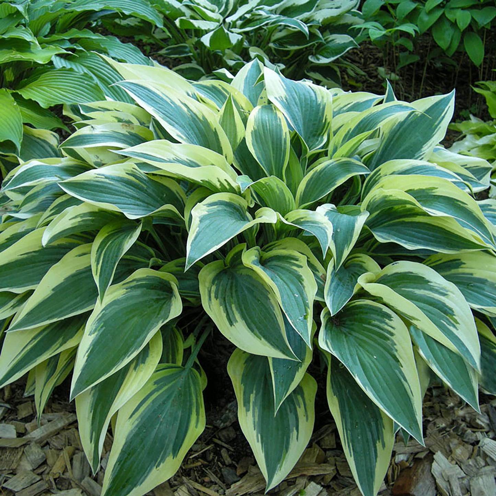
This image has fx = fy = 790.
the dry wood chip at (52, 428) camera depth: 106.9 centimeters
the green leaf at (377, 359) z-depth: 91.7 centimeters
distance camera to the broad oval leaf at (112, 398): 95.2 centimeters
the surface at (403, 221) depth value: 101.7 centimeters
the surface at (347, 222) depth value: 95.4 centimeters
estimated depth of the surface at (1, 373): 98.2 centimeters
